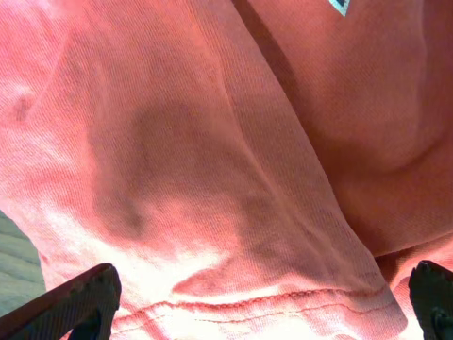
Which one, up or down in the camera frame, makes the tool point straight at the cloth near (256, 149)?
up

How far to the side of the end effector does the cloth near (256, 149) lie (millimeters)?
2 mm to the left

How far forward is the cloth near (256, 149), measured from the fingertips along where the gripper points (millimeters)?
22 mm

